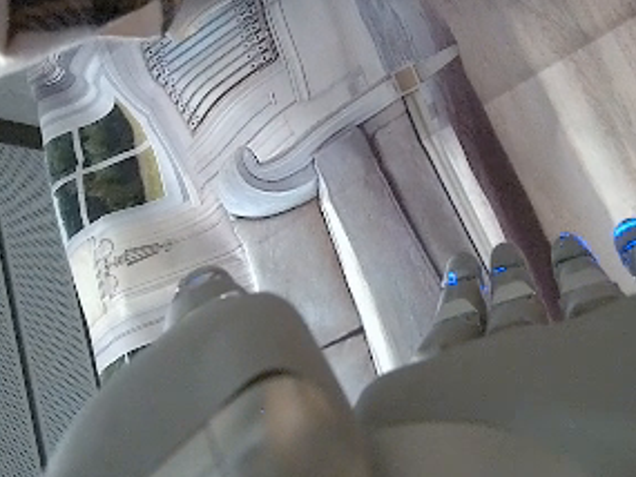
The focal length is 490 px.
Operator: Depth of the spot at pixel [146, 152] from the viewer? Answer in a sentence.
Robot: The camera sees the spot at pixel [146, 152] at a depth of 31 inches.
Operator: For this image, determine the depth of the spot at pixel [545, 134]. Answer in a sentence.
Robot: The camera is separated from the spot at pixel [545, 134] by 17 inches.
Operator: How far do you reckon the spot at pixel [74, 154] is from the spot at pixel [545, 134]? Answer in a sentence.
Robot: Taking depth into account, the spot at pixel [74, 154] and the spot at pixel [545, 134] are 28 inches apart.
